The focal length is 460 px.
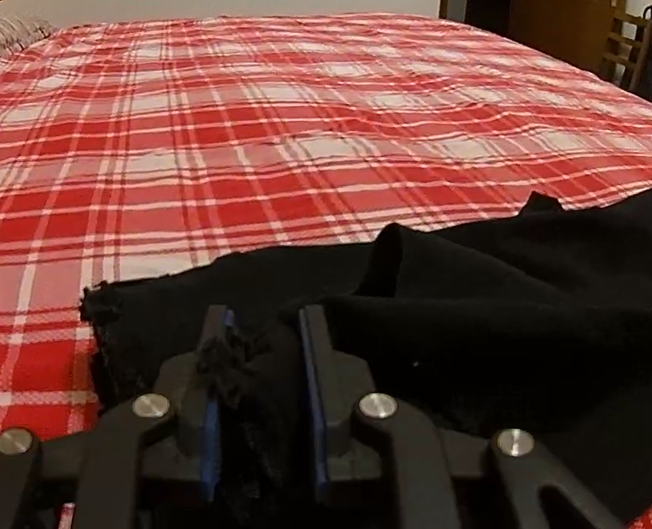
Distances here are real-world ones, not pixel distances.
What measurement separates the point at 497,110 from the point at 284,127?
0.321 metres

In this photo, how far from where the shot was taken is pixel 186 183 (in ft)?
1.134

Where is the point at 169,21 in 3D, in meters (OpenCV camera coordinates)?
(-0.447, -0.707, 1.122)

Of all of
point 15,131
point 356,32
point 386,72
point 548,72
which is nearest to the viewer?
point 15,131

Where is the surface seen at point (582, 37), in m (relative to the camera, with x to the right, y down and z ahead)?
(1.654, -1.318, 2.214)

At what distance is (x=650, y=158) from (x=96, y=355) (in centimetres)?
70.2

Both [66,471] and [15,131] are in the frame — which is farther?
[15,131]

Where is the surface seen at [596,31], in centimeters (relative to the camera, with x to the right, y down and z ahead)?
(170.1, -131.0, 210.3)

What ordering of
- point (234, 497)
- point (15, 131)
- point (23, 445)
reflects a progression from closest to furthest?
point (23, 445) < point (234, 497) < point (15, 131)

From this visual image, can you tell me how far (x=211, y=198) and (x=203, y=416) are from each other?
0.270 meters

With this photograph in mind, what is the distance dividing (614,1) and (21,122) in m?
2.882

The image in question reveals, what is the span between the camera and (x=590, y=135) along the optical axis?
56.1 cm

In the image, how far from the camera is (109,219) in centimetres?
29.1

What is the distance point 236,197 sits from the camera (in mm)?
333

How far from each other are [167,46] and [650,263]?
2.875 ft

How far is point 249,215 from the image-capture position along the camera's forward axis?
12.41 inches

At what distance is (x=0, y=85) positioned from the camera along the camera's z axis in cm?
53.2

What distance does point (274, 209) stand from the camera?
0.325 m

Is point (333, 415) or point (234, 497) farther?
point (234, 497)

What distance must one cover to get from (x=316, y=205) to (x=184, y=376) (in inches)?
9.93

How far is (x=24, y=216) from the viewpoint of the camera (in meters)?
0.276

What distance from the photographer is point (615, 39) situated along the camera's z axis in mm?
2009

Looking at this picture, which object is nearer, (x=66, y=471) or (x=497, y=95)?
(x=66, y=471)
